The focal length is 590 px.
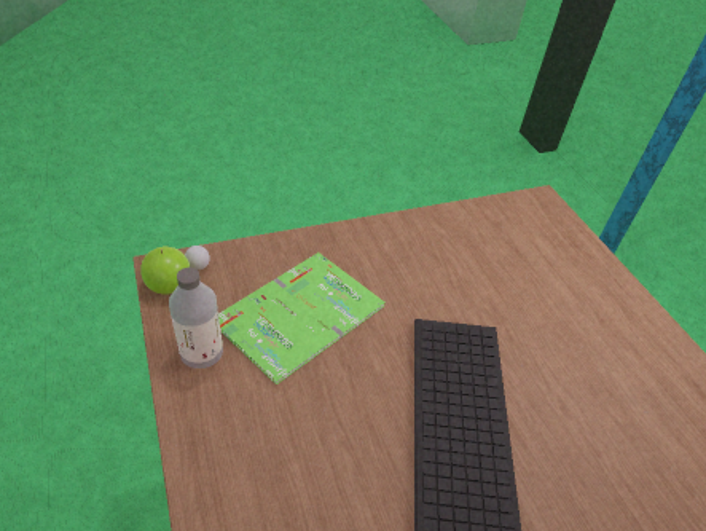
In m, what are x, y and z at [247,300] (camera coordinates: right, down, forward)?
(-0.174, 0.058, 0.957)

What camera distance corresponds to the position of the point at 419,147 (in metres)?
2.763

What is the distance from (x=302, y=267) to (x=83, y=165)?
1860 millimetres

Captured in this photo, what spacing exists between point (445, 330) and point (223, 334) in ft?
1.153

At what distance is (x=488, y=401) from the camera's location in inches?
33.43

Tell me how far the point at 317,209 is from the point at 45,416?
126.3 cm

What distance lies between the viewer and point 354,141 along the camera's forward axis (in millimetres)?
2763

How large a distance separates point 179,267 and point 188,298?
168 mm

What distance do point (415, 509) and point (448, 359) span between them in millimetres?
243

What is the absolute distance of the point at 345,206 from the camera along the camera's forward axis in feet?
7.912

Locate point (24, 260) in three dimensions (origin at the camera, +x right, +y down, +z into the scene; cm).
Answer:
(-118.8, -2.0, 204.6)

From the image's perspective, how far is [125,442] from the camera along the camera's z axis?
1574 millimetres

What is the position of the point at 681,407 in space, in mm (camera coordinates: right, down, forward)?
(481, 210, 890)

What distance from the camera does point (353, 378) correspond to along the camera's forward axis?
2.866 feet

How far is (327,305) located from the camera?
964mm

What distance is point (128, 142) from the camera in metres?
2.624

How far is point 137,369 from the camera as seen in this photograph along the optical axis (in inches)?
69.08

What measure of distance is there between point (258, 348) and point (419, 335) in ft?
0.830
